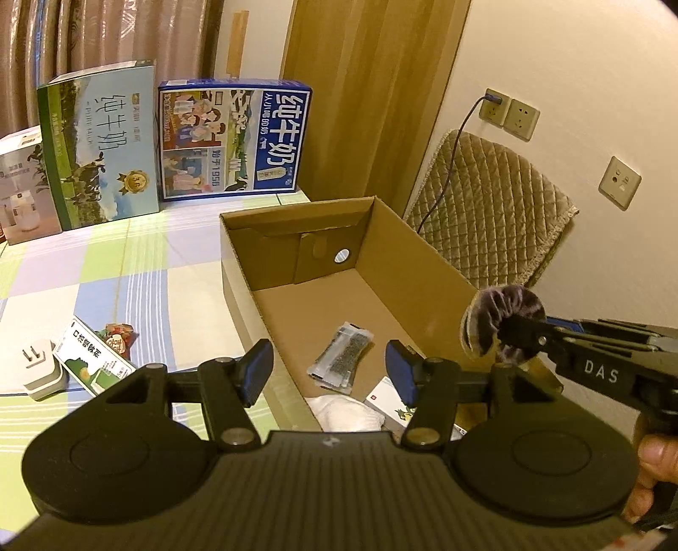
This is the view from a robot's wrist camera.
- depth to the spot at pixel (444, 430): 6.1 cm
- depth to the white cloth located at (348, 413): 26.2 cm
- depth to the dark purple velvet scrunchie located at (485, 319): 17.7 cm
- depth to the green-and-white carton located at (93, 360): 24.6 cm
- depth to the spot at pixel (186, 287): 40.0 cm
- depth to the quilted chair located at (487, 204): 69.3 cm
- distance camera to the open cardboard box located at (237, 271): 27.3 cm
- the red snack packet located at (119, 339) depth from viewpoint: 29.3 cm
